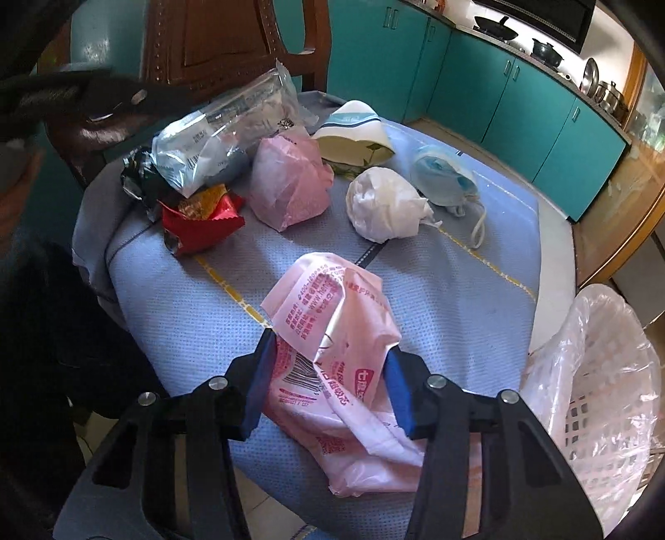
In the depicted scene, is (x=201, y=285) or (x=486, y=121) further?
(x=486, y=121)

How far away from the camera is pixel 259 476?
0.097 meters

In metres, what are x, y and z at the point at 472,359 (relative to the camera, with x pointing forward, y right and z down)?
(0.138, 0.092, 0.058)

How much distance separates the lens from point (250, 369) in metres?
0.084

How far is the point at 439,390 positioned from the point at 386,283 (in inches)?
4.08

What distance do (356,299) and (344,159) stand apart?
193 millimetres

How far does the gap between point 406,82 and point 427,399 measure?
1.426 meters

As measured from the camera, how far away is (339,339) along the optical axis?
0.097 metres

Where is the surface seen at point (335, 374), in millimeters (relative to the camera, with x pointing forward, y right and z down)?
(94, 3, 41)

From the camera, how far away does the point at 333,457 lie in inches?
3.46

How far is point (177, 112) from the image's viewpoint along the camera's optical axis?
205 mm

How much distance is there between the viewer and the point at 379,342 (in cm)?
9.9

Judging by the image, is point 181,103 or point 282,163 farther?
point 181,103

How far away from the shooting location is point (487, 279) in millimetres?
179

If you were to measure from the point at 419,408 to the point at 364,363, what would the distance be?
0.034 m

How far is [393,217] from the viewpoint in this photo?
155 millimetres

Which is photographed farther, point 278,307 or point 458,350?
point 458,350
